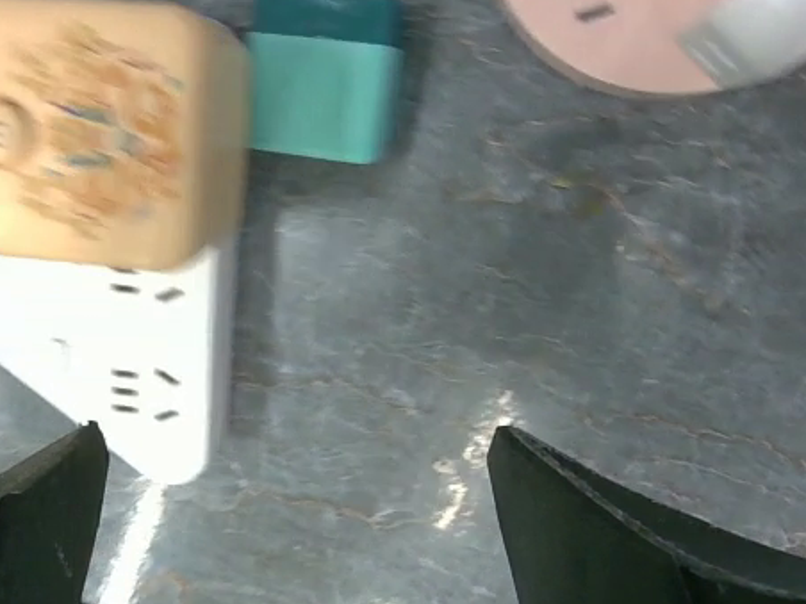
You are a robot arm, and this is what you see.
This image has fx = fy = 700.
The Euclidean distance from the gripper fingertips to the beige cube plug @ (98,111) is 3.2 inches.
Ignoring sideways offset, the teal plug @ (323,45) is ahead of the fingertips along the gripper's pointing direction by 4.1 inches.
To be in line with the teal plug @ (323,45), the fingertips should slide 0.3 inches right.
